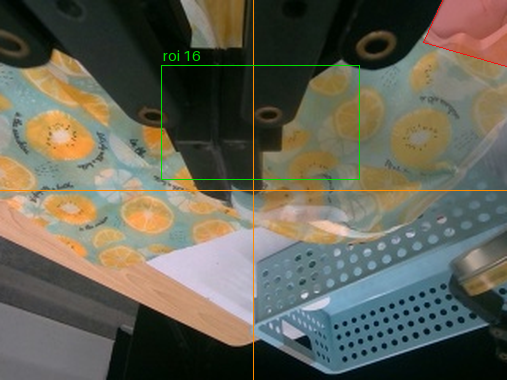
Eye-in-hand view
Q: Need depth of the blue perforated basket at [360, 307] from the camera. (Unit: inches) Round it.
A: 20 inches.
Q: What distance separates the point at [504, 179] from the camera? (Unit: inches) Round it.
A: 14 inches.
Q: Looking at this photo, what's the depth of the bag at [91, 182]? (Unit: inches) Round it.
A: 12 inches.
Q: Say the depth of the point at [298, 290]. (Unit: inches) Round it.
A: 14 inches.
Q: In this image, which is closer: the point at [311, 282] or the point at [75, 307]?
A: The point at [311, 282].
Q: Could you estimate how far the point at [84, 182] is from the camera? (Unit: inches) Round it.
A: 12 inches.
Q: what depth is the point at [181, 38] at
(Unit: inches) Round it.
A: 3 inches.
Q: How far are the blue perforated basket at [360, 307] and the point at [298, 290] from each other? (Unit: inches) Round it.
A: 8 inches.
